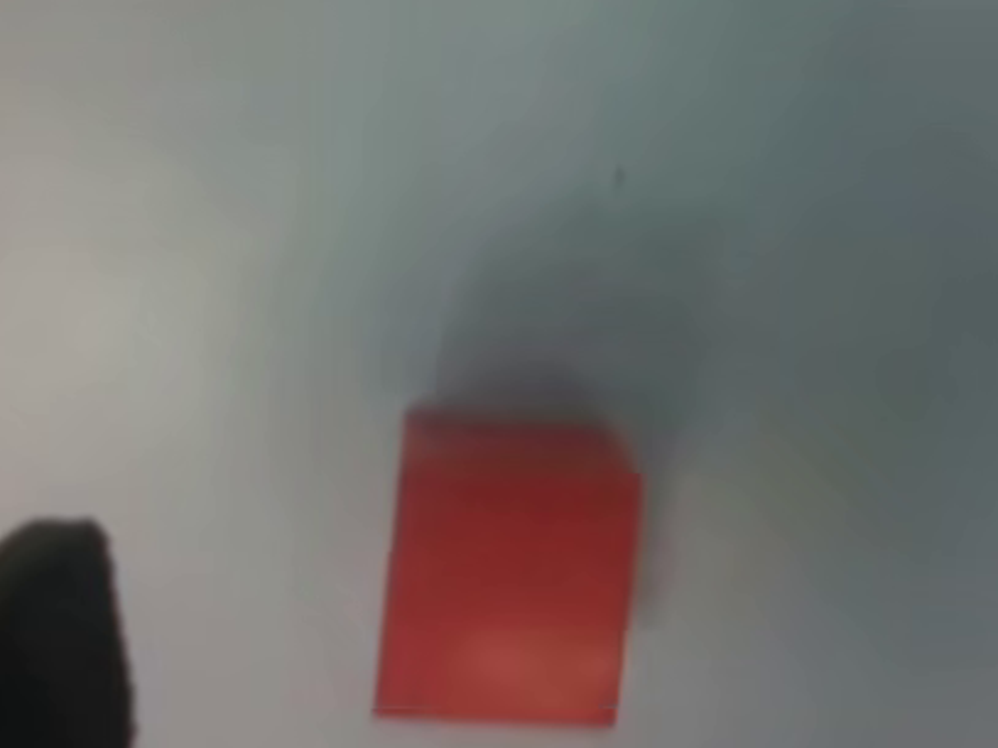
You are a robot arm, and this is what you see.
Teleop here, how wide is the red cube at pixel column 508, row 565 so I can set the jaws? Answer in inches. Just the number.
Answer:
1.6
